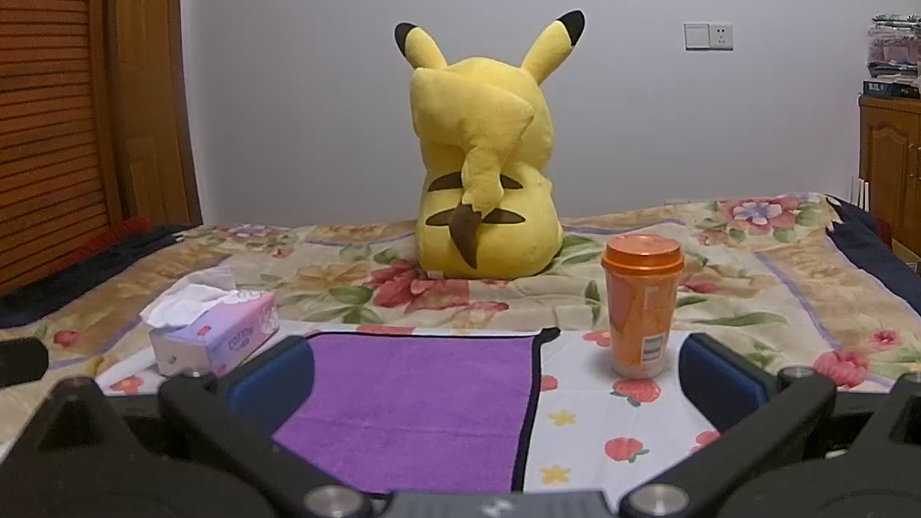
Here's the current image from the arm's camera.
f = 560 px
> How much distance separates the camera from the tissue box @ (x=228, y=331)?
57.0 cm.
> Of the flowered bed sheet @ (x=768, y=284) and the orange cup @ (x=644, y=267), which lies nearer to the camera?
The orange cup.
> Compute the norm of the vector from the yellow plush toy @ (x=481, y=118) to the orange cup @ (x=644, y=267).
40.9 cm.
